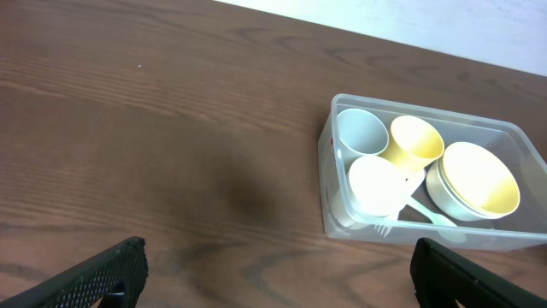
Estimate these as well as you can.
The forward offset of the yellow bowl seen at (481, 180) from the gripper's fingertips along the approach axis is 28.9cm.
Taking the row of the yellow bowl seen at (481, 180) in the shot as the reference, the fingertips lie below it.
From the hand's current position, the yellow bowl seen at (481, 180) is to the right.
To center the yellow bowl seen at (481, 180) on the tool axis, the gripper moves 30.8cm to the right and 14.6cm down.
